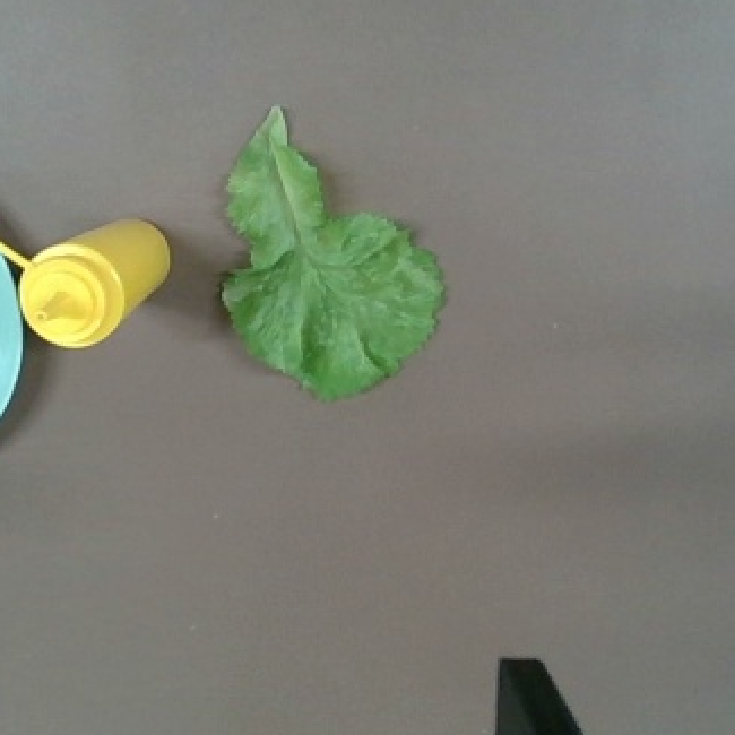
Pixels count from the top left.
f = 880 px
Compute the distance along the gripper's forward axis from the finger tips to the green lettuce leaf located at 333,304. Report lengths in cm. 36.3 cm
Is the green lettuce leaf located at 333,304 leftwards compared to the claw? no
